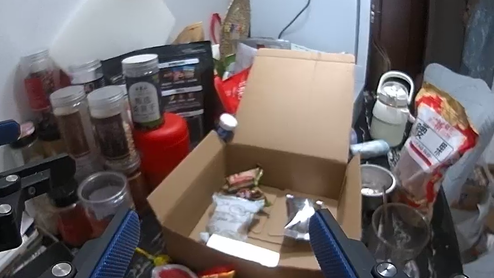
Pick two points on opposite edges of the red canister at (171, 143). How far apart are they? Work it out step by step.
Real size ≈ 9.7 cm
Endpoints: (141, 160), (189, 133)
Size in the image = √((189 - 141)² + (160 - 133)²) = 55 px
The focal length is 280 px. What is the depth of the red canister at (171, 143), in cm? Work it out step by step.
Depth = focal length · real size / size in the image = 280 · 9.7 / 55 = 49.4 cm
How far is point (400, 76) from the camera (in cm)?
62.8
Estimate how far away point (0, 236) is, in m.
0.085
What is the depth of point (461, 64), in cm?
212.7
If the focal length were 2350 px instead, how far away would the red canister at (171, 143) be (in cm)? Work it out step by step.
Depth = focal length · real size / size in the image = 2350 · 9.7 / 55 = 414.5 cm
